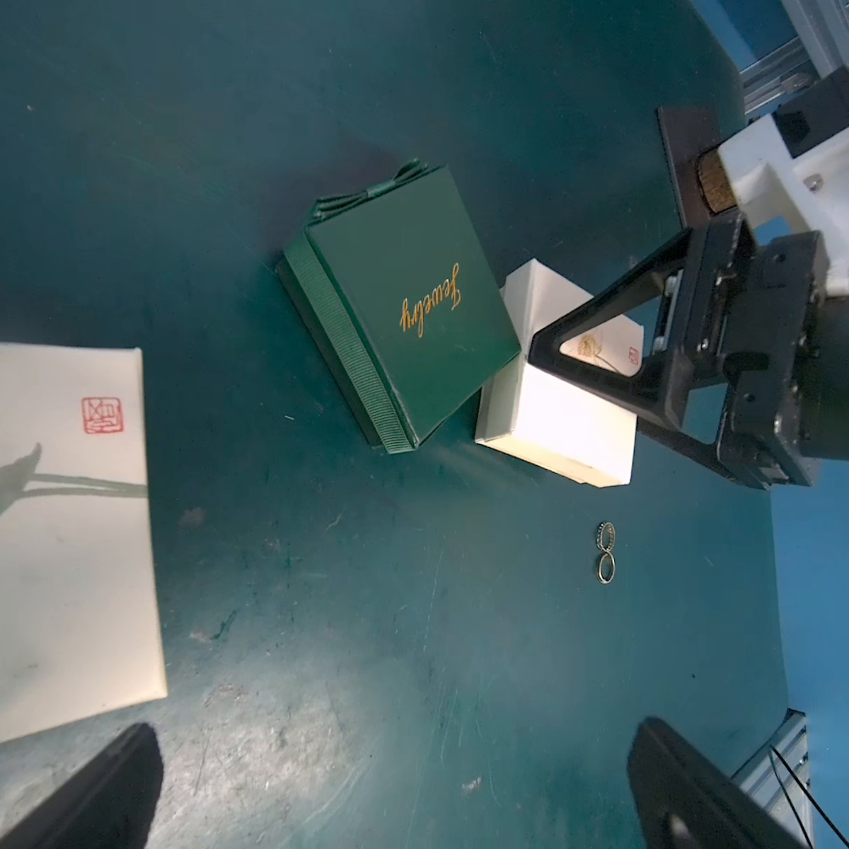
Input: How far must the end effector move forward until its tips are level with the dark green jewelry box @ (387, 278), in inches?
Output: 4.9
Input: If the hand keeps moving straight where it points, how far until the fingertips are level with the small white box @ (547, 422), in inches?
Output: 6.0
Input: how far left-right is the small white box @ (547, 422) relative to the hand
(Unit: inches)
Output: 2.9 to the right
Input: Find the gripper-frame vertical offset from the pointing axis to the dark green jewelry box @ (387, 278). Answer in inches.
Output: 2.4 up
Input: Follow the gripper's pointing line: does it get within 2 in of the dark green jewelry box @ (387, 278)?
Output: Nope
